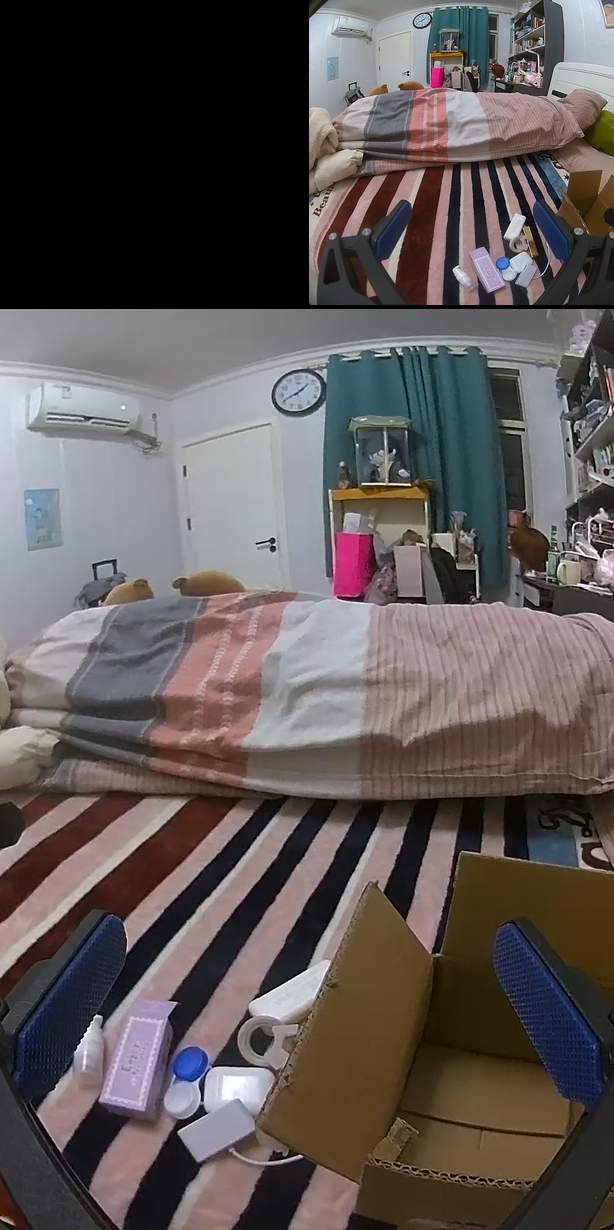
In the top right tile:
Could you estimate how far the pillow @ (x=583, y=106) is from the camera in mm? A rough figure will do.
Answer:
Approximately 458 millimeters.
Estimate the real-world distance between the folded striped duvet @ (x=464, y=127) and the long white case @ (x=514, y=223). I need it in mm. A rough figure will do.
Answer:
Approximately 385 millimeters.
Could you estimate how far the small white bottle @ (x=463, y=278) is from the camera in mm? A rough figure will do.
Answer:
Approximately 200 millimeters.
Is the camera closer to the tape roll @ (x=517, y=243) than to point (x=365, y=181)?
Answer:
Yes.
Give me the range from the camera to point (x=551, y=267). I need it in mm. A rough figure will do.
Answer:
Approximately 202 millimeters.
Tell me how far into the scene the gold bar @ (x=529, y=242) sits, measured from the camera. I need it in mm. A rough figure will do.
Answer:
Approximately 264 millimeters.
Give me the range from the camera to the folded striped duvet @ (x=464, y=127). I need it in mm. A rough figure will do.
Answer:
Approximately 549 millimeters.
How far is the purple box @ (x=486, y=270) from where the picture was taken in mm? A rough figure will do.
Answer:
Approximately 209 millimeters.
